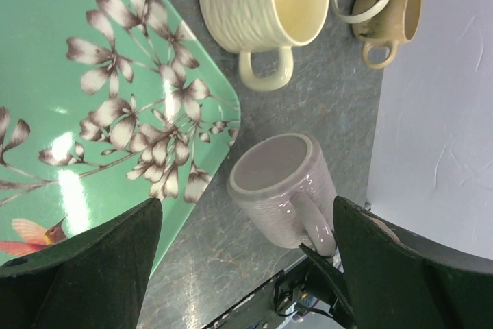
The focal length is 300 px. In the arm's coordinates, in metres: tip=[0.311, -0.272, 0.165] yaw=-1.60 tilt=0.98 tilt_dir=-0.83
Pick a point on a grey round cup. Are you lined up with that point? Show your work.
Grey round cup: at (280, 185)
Where the gripper would land if it went straight down: (116, 156)
Gap right in the image: about 0.102 m
Gap up in the image: about -0.030 m
Image right, in the arm's axes = (cos(yaw), sin(yaw)) = (cos(-1.60), sin(-1.60)) = (-0.029, -1.000)
Image up, in the arm's axes = (-sin(yaw), cos(yaw)) = (1.000, -0.029)
Move = gap right * image right + gap up * image up = 0.102 * (-0.029, -1.000) + (-0.030) * (1.000, -0.029) = (-0.033, -0.101) m
New position = tip + move = (0.311, -0.272) + (-0.033, -0.101) = (0.278, -0.373) m
Distance to move = sqrt((-0.033)^2 + (-0.101)^2) = 0.106 m
Lined up (within 0.02 m)? 0.106 >= 0.02, so no
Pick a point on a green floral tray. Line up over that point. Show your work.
Green floral tray: at (98, 112)
Where the gripper would land if it went straight down: (116, 156)
Gap right in the image: about -0.010 m
Gap up in the image: about 0.037 m
Image right, in the arm's axes = (cos(yaw), sin(yaw)) = (cos(-1.60), sin(-1.60)) = (-0.029, -1.000)
Image up, in the arm's axes = (-sin(yaw), cos(yaw)) = (1.000, -0.029)
Move = gap right * image right + gap up * image up = -0.010 * (-0.029, -1.000) + 0.037 * (1.000, -0.029) = (0.037, 0.009) m
New position = tip + move = (0.311, -0.272) + (0.037, 0.009) = (0.348, -0.263) m
Distance to move = sqrt(0.037^2 + 0.009^2) = 0.038 m
Lined up already (within 0.02 m)? 0.038 >= 0.02, so no
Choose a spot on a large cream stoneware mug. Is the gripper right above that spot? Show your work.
Large cream stoneware mug: at (252, 25)
Where the gripper would land if it went straight down: (116, 156)
Gap right in the image: about 0.104 m
Gap up in the image: about 0.106 m
Image right, in the arm's axes = (cos(yaw), sin(yaw)) = (cos(-1.60), sin(-1.60)) = (-0.029, -1.000)
Image up, in the arm's axes = (-sin(yaw), cos(yaw)) = (1.000, -0.029)
Move = gap right * image right + gap up * image up = 0.104 * (-0.029, -1.000) + 0.106 * (1.000, -0.029) = (0.103, -0.107) m
New position = tip + move = (0.311, -0.272) + (0.103, -0.107) = (0.414, -0.379) m
Distance to move = sqrt(0.103^2 + (-0.107)^2) = 0.149 m
Lined up (within 0.02 m)? 0.149 >= 0.02, so no
